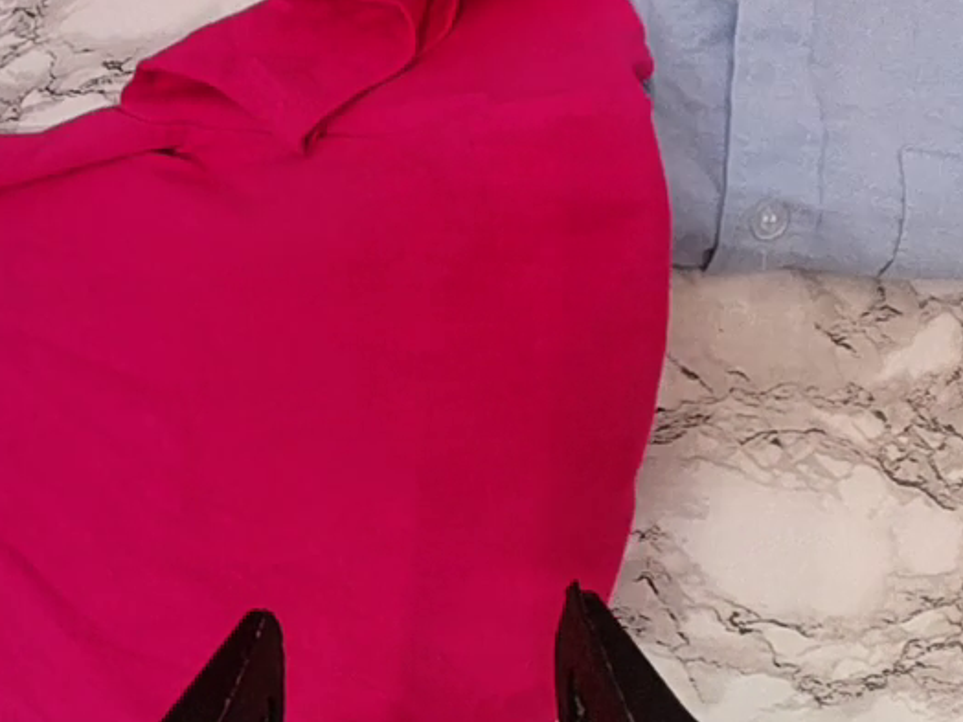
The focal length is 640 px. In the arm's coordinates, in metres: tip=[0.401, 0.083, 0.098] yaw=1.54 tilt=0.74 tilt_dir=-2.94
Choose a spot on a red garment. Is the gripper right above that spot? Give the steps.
Red garment: pixel (291, 335)
Spot straight below the gripper: (464, 570)
Error right in the image ≈ -0.052 m
Error up in the image ≈ 0.072 m
Image right, in the arm's axes = (cos(yaw), sin(yaw)) = (cos(1.54), sin(1.54)) = (0.031, 1.000)
Image up, in the arm's axes = (-sin(yaw), cos(yaw)) = (-1.000, 0.031)
Move = error right × image right + error up × image up = -0.052 × (0.031, 1.000) + 0.072 × (-1.000, 0.031) = (-0.074, -0.050) m
Goal = tip + move = (0.401, 0.083) + (-0.074, -0.050) = (0.327, 0.033) m
Distance to move = √((-0.074)² + (-0.050)²) = 0.089 m
Lined up (within 0.02 m)? 0.089 ≥ 0.02, so no
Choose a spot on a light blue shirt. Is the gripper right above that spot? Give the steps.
Light blue shirt: pixel (822, 17)
Spot straight below the gripper: (464, 570)
Error right in the image ≈ 0.127 m
Error up in the image ≈ 0.156 m
Image right, in the arm's axes = (cos(yaw), sin(yaw)) = (cos(1.54), sin(1.54)) = (0.031, 1.000)
Image up, in the arm's axes = (-sin(yaw), cos(yaw)) = (-1.000, 0.031)
Move = error right × image right + error up × image up = 0.127 × (0.031, 1.000) + 0.156 × (-1.000, 0.031) = (-0.152, 0.132) m
Goal = tip + move = (0.401, 0.083) + (-0.152, 0.132) = (0.249, 0.215) m
Distance to move = √((-0.152)² + 0.132²) = 0.201 m
Lined up (within 0.02 m)? 0.201 ≥ 0.02, so no
